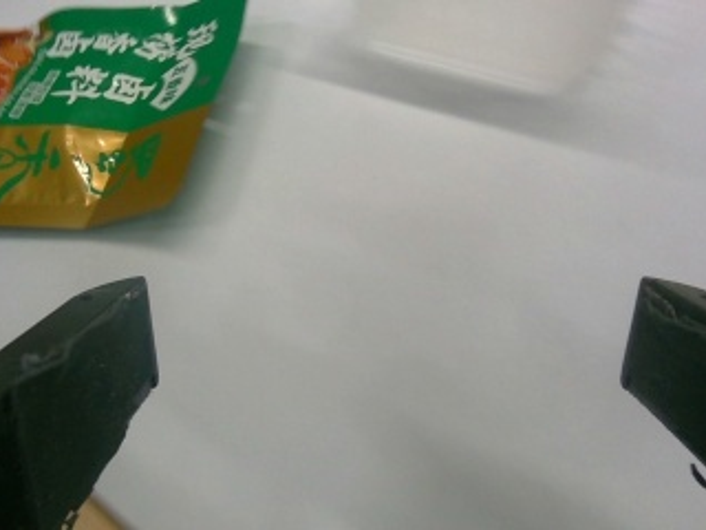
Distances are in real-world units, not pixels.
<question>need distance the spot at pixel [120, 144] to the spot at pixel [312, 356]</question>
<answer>about 14.7 centimetres</answer>
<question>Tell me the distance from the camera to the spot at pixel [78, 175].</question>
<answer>about 22.1 centimetres</answer>
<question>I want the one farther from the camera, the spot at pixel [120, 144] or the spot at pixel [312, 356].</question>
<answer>the spot at pixel [120, 144]</answer>
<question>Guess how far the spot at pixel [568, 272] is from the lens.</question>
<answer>about 18.3 centimetres</answer>
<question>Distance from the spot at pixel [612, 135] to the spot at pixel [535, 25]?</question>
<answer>about 9.2 centimetres</answer>
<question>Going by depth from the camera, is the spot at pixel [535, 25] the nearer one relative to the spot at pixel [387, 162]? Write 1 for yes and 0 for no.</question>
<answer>0</answer>
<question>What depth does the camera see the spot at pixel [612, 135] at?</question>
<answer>about 22.1 centimetres</answer>
